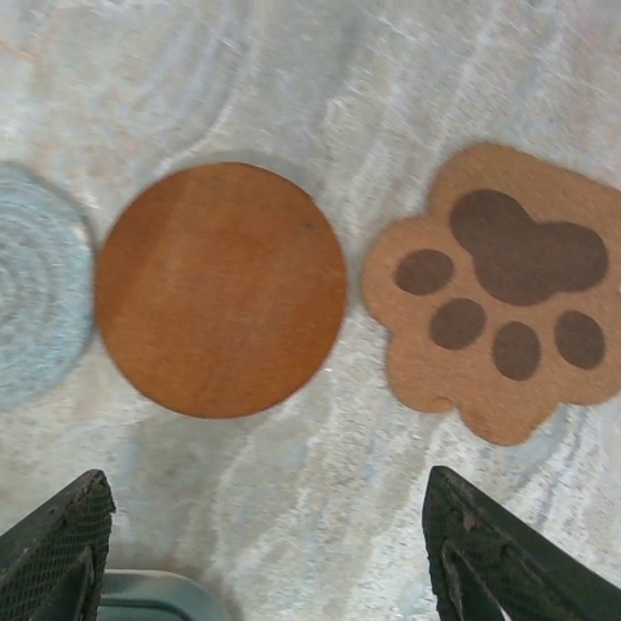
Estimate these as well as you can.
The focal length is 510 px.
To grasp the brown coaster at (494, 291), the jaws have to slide right.
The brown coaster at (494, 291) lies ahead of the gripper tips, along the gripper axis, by 127 mm.
